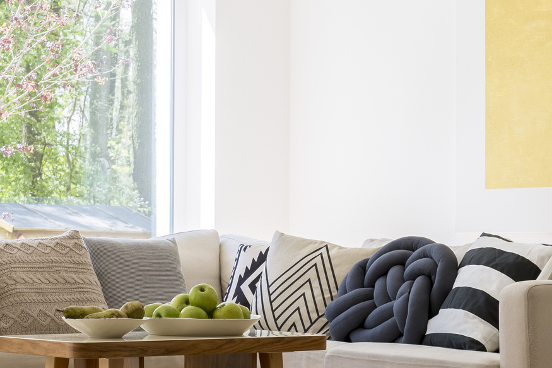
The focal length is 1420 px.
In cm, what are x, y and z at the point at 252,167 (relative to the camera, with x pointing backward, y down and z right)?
(-684, -8, -12)

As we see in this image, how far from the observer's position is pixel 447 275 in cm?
474

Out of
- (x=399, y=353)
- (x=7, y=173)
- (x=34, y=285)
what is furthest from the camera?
(x=7, y=173)

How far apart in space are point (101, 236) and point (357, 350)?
162 centimetres

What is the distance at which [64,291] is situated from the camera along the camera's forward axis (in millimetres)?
5131

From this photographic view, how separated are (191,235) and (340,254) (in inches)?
33.9

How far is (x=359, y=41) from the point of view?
666 centimetres

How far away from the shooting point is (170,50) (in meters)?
6.94

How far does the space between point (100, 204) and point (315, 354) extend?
2390mm

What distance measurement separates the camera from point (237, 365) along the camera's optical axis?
3.72 m

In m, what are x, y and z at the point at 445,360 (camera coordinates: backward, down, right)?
(-4.07, 0.51, 0.49)

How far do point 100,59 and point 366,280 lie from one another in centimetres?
232

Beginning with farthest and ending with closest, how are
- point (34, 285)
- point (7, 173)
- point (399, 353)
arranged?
point (7, 173) > point (34, 285) > point (399, 353)

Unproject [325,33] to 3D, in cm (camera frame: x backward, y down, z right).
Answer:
(-685, -72, 23)

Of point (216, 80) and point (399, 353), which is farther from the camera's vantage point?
point (216, 80)

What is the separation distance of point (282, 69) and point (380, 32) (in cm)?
62

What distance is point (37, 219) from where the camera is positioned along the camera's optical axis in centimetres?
646

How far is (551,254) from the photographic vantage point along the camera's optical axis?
4604mm

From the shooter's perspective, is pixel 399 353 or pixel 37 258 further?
pixel 37 258

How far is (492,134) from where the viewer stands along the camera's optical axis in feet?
19.6

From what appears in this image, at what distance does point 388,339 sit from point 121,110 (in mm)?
2526

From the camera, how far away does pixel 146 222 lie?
22.4ft

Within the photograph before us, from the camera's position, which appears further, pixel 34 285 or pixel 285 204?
pixel 285 204
